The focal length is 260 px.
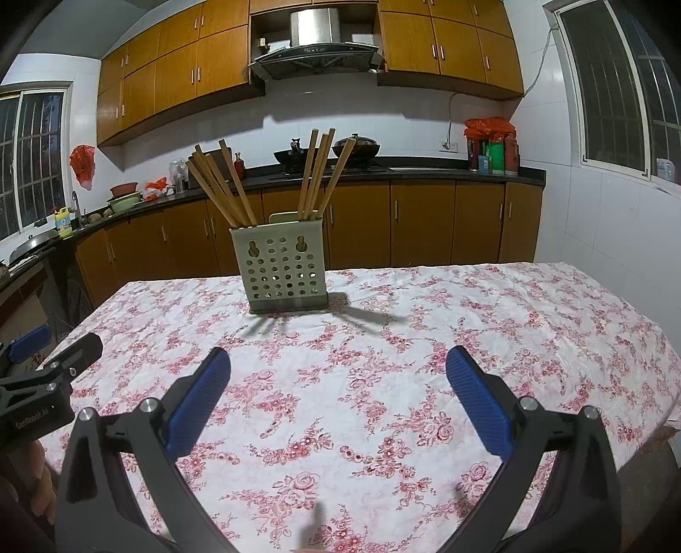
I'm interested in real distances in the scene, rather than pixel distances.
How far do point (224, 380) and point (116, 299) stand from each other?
0.60m

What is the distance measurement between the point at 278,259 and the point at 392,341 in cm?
19.6

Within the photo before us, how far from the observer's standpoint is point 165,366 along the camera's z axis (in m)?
0.29

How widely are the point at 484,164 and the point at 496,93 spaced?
679 mm

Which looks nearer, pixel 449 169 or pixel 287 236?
pixel 287 236

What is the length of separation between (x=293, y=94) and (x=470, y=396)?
86.57 inches

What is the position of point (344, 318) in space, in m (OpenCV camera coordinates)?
(0.008, 0.061, 0.388)

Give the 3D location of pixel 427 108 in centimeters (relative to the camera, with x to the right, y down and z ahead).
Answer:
(70.9, -135.3, 169.3)

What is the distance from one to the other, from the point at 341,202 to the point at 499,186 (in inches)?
41.18

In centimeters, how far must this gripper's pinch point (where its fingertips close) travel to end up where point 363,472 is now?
13.4

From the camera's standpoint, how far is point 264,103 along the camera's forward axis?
1.69 metres

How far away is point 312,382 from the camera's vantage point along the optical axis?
27.3 centimetres

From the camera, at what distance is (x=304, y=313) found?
405 mm

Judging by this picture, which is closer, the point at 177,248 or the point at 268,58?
the point at 268,58

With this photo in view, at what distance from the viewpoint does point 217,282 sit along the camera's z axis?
0.52m

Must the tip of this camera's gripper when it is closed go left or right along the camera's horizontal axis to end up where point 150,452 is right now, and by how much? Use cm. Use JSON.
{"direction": "left", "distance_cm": 5.2}

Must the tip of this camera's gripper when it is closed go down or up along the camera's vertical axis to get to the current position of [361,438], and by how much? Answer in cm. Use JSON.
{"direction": "down", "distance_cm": 10.9}

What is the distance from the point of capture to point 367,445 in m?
0.20

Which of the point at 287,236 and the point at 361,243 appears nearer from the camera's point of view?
the point at 287,236

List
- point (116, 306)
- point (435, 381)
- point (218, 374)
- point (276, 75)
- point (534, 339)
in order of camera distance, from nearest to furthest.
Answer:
point (218, 374)
point (435, 381)
point (534, 339)
point (116, 306)
point (276, 75)

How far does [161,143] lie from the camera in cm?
176.7

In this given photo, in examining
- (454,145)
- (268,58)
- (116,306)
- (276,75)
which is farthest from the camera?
(454,145)

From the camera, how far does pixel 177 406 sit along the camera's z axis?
0.07m

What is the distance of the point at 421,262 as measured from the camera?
164.2 cm

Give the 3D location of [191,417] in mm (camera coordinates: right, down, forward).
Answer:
(-52, 49, 71)

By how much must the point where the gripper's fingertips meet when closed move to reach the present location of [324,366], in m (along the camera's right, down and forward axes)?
(-0.018, 0.068, 0.167)

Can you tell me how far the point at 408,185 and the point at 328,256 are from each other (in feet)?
2.14
